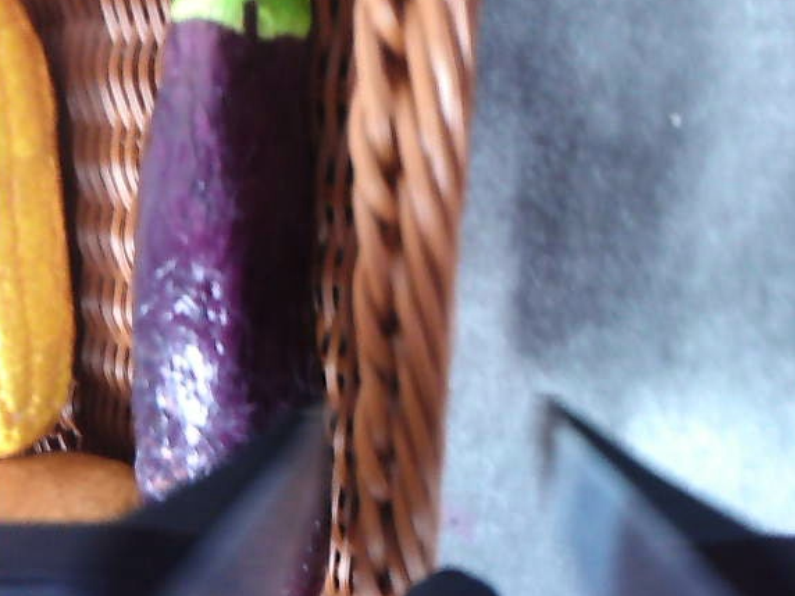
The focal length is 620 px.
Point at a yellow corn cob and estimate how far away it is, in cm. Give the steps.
Pixel: (29, 291)
Opposite edges: (30, 25), (30, 443)
Apparent span = 443 − 25 = 418 px
Real span ≈ 11.1 cm
Distance from the camera = focal length × real span ÷ apparent span = 620 × 11.1 ÷ 418 = 16.5 cm
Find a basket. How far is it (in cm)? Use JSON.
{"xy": [394, 64], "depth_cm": 9.0}
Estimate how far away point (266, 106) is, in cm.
11.7
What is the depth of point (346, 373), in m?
0.134
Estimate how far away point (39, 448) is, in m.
0.187
